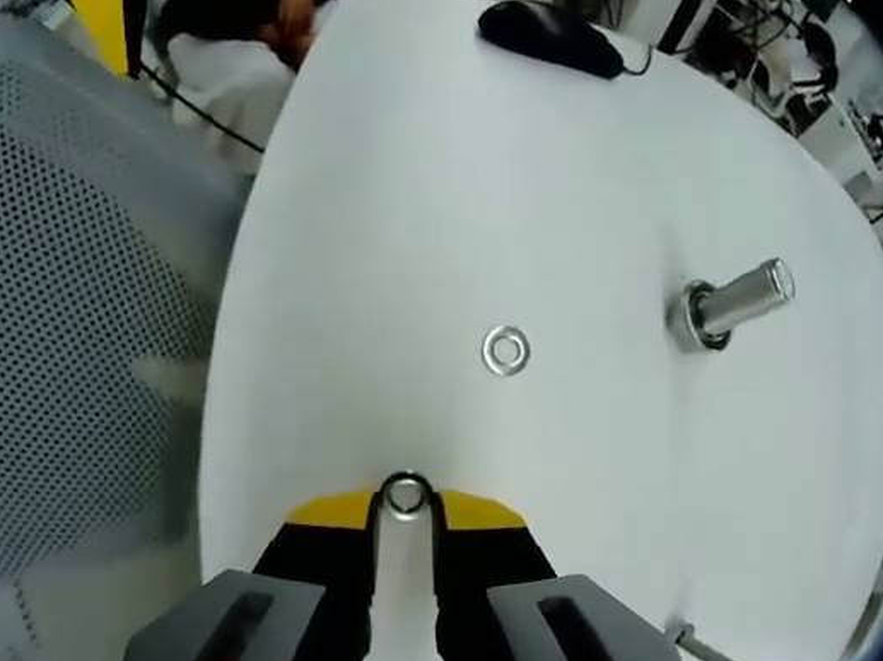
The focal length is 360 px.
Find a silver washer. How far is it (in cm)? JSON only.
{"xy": [504, 352], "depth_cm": 13.6}
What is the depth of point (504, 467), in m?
0.126
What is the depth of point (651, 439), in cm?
12.4
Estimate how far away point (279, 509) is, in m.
0.125
